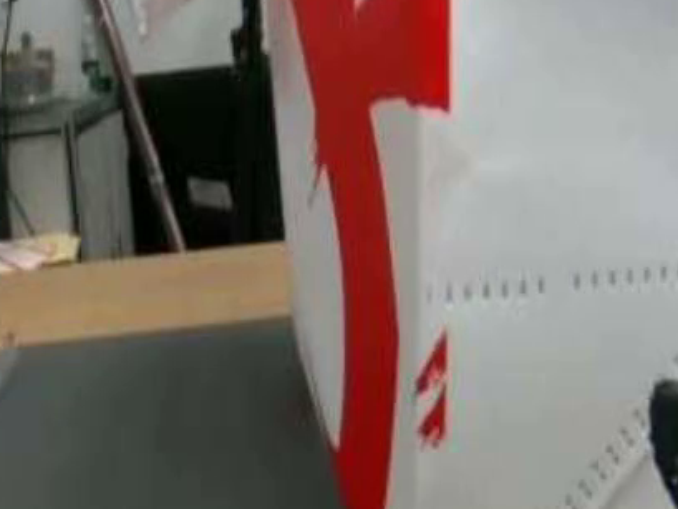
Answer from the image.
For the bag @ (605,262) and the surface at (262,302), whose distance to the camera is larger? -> the surface at (262,302)
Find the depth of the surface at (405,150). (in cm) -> about 21.3 centimetres
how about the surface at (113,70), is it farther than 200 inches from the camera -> nope
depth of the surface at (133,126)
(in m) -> about 2.683 metres
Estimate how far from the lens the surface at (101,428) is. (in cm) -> about 45.3 centimetres
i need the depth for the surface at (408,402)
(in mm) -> about 221 millimetres
